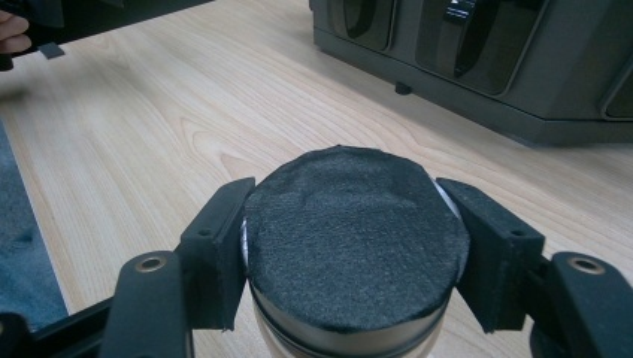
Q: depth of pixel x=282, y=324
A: About 0.067 metres.
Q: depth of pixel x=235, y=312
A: About 0.079 metres.
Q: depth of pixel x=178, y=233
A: About 0.218 metres.
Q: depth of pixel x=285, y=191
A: About 0.087 metres.
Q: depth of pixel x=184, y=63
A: About 0.400 metres.
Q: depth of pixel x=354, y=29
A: About 0.322 metres.
